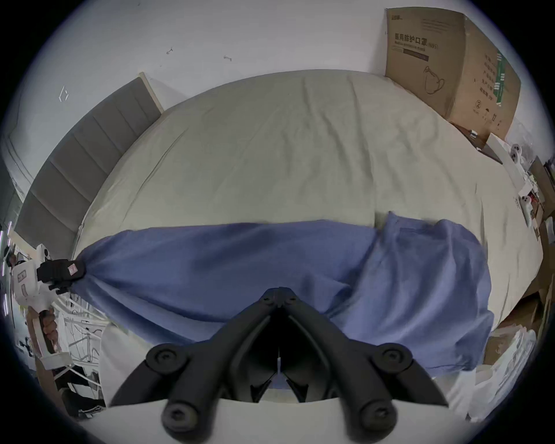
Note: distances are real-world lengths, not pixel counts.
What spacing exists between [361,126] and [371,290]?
31.2cm

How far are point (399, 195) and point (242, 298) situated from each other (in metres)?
0.237

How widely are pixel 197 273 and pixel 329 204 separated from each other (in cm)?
18.4

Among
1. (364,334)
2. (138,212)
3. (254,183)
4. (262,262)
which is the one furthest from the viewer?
(138,212)

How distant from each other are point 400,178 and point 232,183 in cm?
26.1

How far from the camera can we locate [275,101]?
1.290 ft

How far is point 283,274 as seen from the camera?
162 mm

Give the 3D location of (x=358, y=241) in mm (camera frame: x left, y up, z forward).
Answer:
(-88, -21, 163)

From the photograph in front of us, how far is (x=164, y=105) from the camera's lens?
79.3 centimetres

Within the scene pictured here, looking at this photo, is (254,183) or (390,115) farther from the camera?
(390,115)

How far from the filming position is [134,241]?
0.225 meters

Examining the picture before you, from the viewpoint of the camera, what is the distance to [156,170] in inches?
13.02

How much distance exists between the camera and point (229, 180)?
251 millimetres

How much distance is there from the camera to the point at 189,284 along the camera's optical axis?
0.175 meters

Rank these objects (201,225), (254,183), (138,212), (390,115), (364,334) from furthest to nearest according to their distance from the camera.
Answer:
(390,115) > (138,212) > (254,183) > (201,225) > (364,334)

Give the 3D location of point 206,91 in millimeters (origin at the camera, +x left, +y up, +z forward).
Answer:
(436, 800, 735)

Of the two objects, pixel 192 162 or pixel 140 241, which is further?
pixel 192 162

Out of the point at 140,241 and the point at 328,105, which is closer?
the point at 140,241

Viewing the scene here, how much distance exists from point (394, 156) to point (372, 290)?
0.227 meters

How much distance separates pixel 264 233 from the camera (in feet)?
0.619

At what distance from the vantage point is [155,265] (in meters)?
0.191

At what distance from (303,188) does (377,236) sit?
115 millimetres

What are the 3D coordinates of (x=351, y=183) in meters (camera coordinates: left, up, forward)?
(-0.102, 0.054, 0.209)
